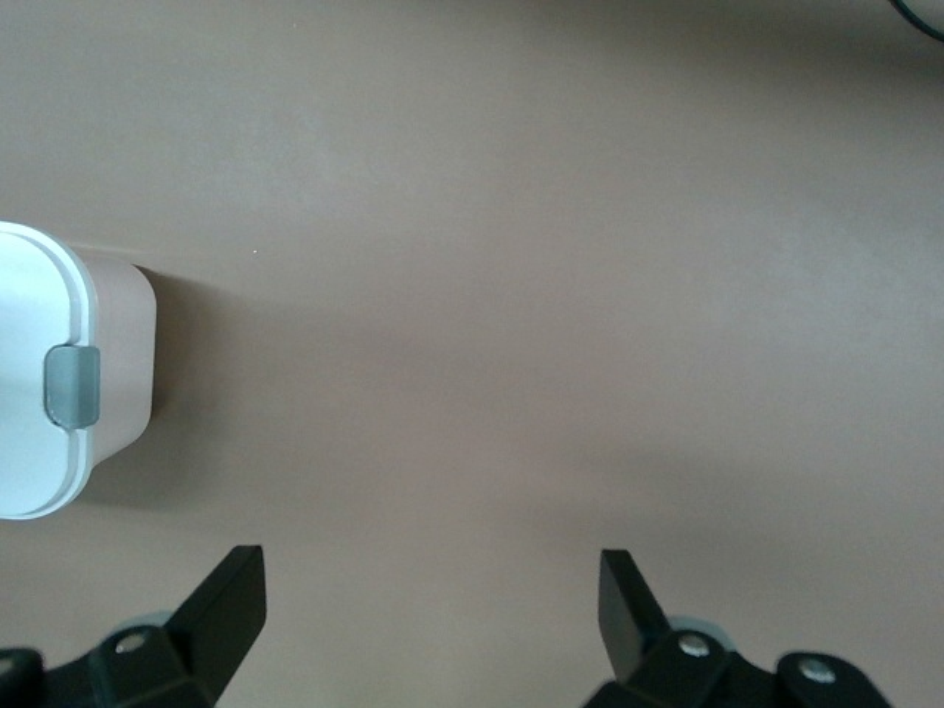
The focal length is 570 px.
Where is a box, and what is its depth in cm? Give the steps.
Position in the image: (44, 390)
Edge pixels: (78, 255), (78, 493)
Size in pixels = 493 - 255 = 238 px
Physical size ≈ 19.5 cm
Distance = focal length · physical size / size in pixels = 570 · 19.5 / 238 = 46.7 cm
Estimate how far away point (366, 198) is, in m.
0.57
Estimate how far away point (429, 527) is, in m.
0.61
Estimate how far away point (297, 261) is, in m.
0.58
